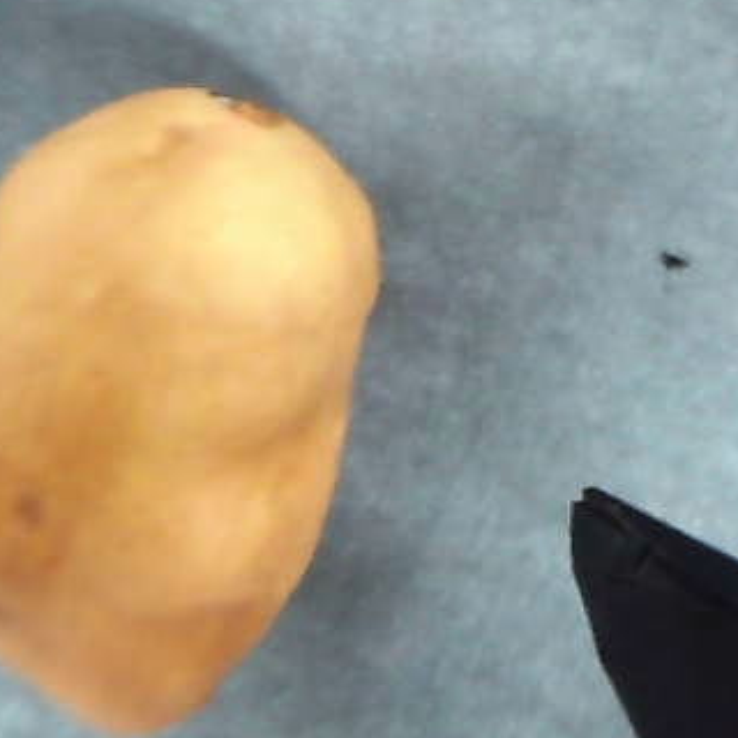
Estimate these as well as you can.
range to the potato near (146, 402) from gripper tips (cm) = 1.9
